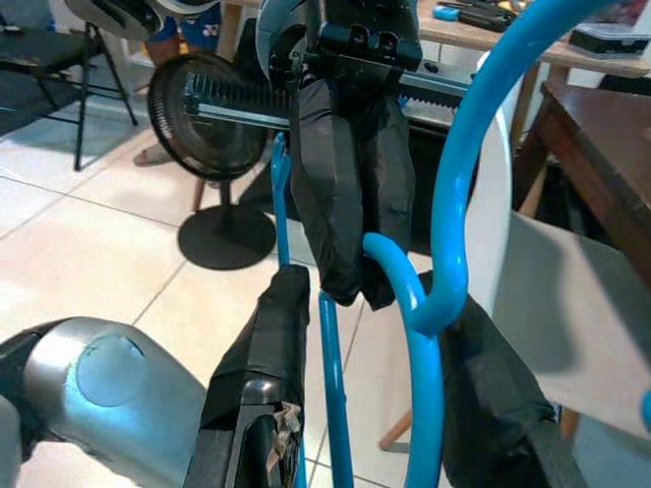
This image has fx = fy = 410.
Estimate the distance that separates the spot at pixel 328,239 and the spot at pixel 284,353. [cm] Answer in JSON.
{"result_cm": 3.5}
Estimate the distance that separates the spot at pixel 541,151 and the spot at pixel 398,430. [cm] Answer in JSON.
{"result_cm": 64.8}
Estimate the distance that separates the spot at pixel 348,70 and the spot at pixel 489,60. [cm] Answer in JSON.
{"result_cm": 8.5}
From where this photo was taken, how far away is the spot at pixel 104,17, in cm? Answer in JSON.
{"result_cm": 20.1}
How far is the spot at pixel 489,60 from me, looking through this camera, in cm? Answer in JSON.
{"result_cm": 6.0}
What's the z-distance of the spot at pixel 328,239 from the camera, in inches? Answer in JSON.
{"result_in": 4.0}
